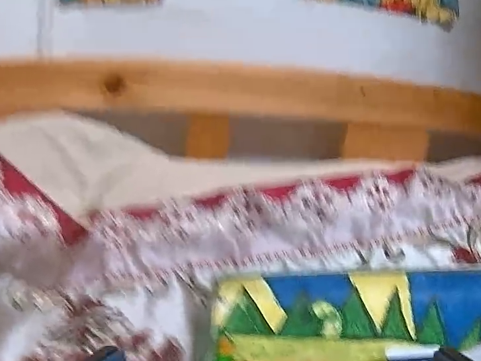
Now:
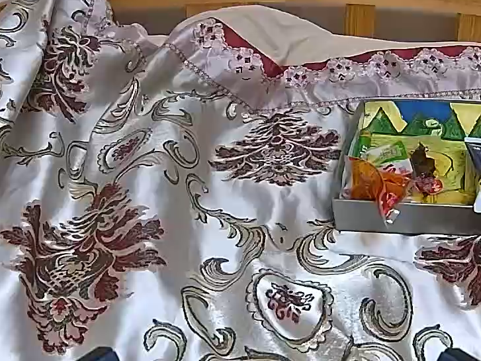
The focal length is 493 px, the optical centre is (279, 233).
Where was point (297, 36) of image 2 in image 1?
[115, 162]
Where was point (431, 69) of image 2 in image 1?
[315, 214]
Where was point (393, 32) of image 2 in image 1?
[253, 148]
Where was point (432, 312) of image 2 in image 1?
out of view
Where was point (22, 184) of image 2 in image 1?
out of view
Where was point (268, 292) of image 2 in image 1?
out of view
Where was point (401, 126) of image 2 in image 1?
[277, 320]
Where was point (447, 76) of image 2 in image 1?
[337, 223]
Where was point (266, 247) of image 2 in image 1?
out of view
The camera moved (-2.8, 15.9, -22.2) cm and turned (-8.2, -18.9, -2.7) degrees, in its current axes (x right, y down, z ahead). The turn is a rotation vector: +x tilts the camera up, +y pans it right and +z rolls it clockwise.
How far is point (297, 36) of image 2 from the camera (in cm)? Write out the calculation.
Match in image 1: (115, 162)
Lens distortion: too large to triangulate
Depth ≈ 72.6 cm
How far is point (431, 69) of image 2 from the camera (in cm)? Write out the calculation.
Match in image 1: (315, 214)
Lens distortion: too large to triangulate
Depth ≈ 67.4 cm
